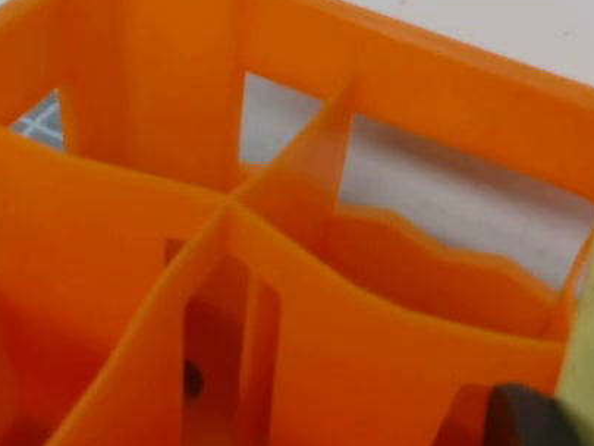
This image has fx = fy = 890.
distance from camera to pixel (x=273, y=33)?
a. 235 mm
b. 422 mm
a. 235 mm
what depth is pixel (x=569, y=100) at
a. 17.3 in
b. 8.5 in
b. 8.5 in
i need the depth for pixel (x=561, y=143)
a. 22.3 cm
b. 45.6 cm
a. 22.3 cm
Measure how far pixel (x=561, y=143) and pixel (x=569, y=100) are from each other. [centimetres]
1.1 cm
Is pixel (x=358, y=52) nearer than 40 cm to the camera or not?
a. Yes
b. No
a. Yes
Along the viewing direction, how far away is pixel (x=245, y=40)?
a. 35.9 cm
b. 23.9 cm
b. 23.9 cm
